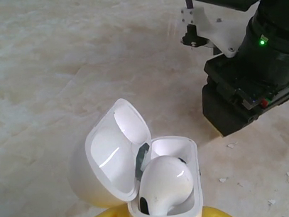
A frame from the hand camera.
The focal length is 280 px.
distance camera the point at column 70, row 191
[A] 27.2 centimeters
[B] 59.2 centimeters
A
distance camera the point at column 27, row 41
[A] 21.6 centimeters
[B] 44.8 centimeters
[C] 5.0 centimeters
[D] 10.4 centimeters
B
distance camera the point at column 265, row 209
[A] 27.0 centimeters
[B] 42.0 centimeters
A
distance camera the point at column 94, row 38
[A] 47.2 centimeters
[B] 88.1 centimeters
A
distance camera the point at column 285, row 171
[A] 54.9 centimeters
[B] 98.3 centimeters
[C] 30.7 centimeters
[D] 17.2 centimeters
C
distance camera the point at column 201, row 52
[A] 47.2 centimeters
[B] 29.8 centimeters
A
